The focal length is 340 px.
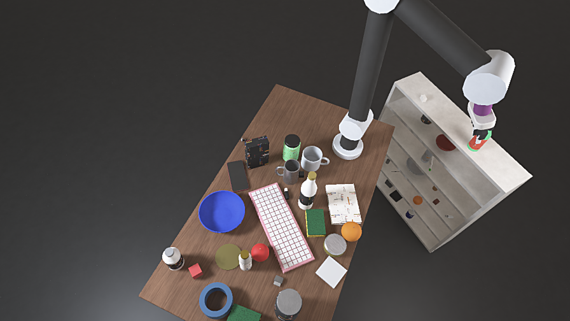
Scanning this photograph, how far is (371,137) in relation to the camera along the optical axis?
1654 millimetres

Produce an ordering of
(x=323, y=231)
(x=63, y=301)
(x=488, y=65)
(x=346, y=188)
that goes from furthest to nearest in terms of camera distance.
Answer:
(x=63, y=301), (x=346, y=188), (x=323, y=231), (x=488, y=65)

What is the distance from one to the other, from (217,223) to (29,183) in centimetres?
180.8

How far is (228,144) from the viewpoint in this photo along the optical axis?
8.723 ft

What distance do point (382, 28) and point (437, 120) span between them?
916 mm

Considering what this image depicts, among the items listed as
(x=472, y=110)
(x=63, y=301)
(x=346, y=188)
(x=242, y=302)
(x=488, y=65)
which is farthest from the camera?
(x=63, y=301)

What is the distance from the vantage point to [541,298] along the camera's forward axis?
215.8 centimetres

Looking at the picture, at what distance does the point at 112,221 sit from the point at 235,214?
1.29 m

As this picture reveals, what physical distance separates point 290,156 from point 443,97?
0.99 meters

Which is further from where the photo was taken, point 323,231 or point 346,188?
point 346,188

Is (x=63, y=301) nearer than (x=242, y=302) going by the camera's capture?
No

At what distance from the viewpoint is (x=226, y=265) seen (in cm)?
127.3

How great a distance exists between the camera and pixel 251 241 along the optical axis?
1334mm

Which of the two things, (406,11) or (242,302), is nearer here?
(406,11)

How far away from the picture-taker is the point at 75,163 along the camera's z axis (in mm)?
2483

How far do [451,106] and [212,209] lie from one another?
1.37m

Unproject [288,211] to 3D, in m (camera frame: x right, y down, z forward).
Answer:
(0.014, 0.205, 1.395)

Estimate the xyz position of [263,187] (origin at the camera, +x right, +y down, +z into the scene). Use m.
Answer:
(-0.090, 0.114, 1.451)

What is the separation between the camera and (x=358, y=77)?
1234 millimetres

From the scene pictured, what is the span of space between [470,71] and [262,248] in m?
0.87

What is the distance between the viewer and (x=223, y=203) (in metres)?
1.41

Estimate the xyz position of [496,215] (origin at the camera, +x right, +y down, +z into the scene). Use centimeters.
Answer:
(150.9, 39.3, 246.1)

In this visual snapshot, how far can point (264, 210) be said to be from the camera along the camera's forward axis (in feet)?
4.57
